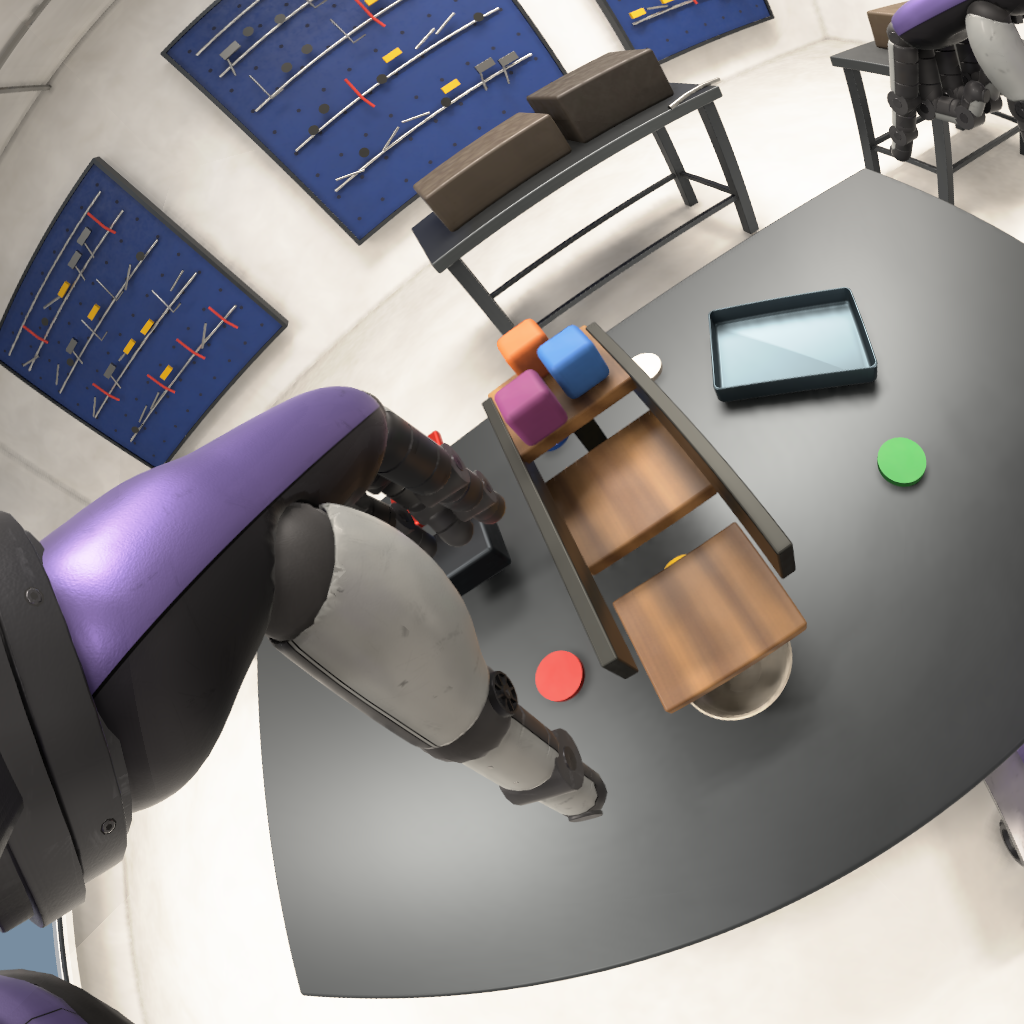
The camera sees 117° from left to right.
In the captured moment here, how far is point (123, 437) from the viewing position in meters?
3.366

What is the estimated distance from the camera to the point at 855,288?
1.844ft

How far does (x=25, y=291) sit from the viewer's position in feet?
7.189

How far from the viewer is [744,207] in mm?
1689

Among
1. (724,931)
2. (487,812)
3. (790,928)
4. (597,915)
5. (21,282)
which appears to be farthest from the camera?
(21,282)

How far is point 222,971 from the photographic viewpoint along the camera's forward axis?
1389 millimetres

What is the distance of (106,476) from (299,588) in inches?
205.94

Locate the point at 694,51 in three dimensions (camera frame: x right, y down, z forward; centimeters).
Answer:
(144.0, -363.2, 256.7)

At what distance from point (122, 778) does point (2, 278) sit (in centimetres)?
475.1

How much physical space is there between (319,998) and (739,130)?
4879 mm

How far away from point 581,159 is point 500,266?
145.3 centimetres

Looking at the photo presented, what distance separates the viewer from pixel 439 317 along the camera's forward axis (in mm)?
2873

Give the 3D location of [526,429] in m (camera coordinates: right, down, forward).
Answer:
(0.013, -0.077, 0.461)

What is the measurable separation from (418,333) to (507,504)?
8.222ft

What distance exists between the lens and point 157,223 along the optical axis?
7.861 ft

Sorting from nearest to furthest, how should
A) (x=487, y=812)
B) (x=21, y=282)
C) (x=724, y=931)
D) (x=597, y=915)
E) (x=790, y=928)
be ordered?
(x=724, y=931) → (x=597, y=915) → (x=487, y=812) → (x=790, y=928) → (x=21, y=282)

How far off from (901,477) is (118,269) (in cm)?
416.4

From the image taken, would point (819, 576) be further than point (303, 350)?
No

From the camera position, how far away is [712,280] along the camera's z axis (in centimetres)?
72.4

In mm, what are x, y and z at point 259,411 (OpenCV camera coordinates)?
(-2172, -864, 3874)

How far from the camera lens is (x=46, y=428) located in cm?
309.0

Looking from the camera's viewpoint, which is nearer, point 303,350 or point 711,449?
point 711,449
